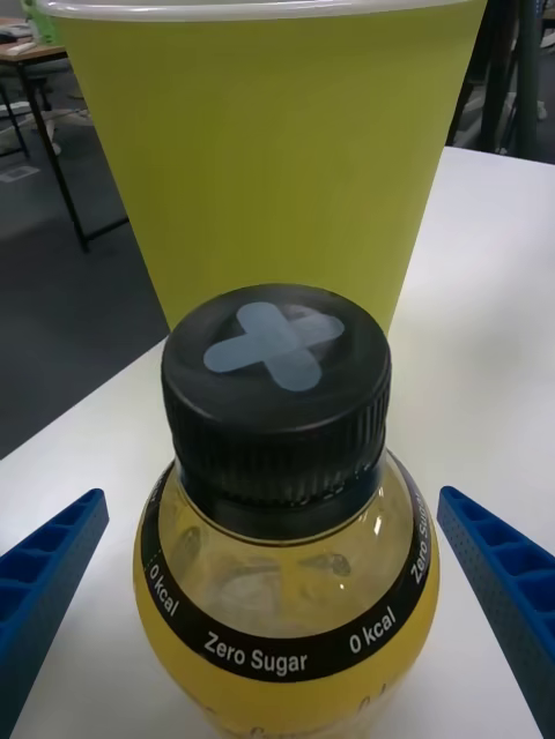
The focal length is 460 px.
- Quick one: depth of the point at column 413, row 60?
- 0.167m
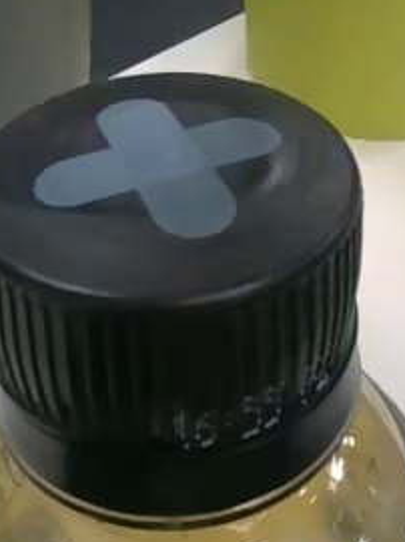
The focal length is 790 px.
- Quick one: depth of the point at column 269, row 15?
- 0.446m
